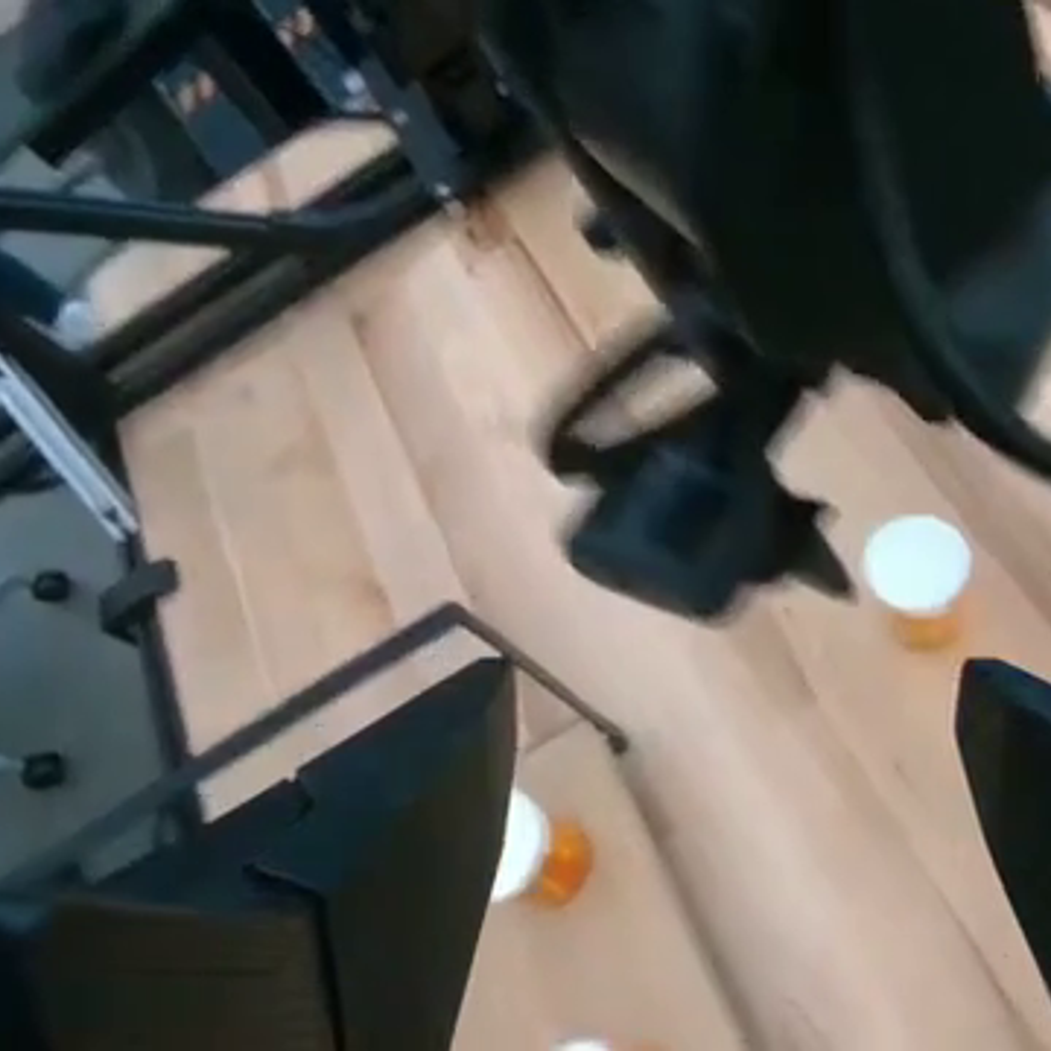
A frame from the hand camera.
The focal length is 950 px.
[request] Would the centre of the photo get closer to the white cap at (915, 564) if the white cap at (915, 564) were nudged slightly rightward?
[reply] No.
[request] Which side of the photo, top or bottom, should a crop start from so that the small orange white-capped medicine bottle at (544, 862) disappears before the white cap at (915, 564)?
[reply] Bottom.
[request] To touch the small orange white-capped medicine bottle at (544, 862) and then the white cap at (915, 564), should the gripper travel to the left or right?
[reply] Right.
